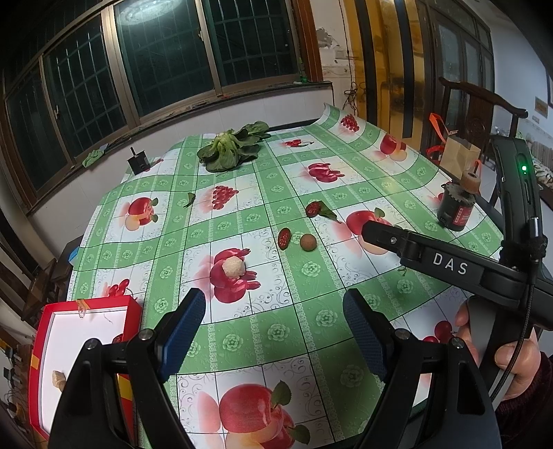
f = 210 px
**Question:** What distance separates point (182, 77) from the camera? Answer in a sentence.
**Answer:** In this image, the depth of point (182, 77) is roughly 1059 millimetres.

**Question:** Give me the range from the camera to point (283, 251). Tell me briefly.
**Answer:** In camera coordinates, point (283, 251) has a depth of 281 millimetres.

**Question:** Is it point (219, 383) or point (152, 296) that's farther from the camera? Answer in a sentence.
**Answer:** In terms of distance to the camera, between point (219, 383) and point (152, 296) the larger belongs to point (152, 296).

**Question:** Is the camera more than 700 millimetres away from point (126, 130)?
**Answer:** yes

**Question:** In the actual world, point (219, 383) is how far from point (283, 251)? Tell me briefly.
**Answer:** distance from point (219, 383) to point (283, 251) is roughly 180 millimetres

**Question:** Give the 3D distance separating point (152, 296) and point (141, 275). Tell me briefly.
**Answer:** distance from point (152, 296) to point (141, 275) is roughly 58 millimetres

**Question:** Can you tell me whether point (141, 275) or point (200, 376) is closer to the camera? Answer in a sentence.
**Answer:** Between point (141, 275) and point (200, 376), the one more in the foreground is point (200, 376).

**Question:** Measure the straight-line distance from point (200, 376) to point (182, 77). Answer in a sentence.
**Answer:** A straight line from point (200, 376) to point (182, 77) would be 1596 millimetres long.

